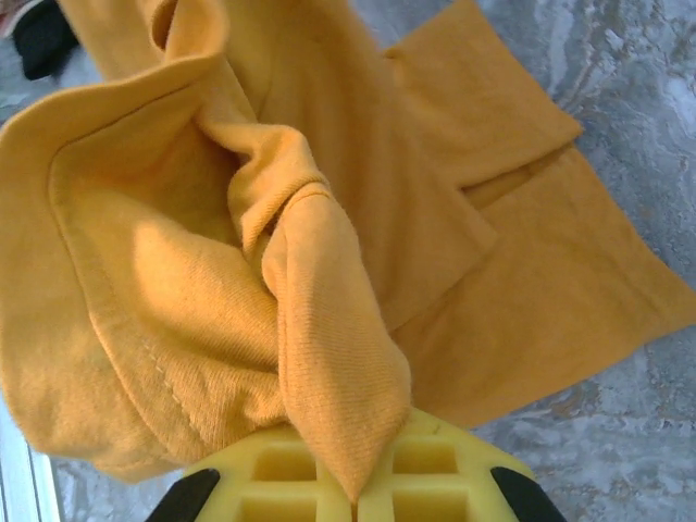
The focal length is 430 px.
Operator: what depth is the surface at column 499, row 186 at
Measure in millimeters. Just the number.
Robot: 274
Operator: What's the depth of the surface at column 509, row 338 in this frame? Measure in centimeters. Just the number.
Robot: 25.3
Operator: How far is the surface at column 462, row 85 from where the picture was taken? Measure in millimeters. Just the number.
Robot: 301
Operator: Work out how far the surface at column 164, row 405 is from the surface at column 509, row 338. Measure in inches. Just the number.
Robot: 8.6
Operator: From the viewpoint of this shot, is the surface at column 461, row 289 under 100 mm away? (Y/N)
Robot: N
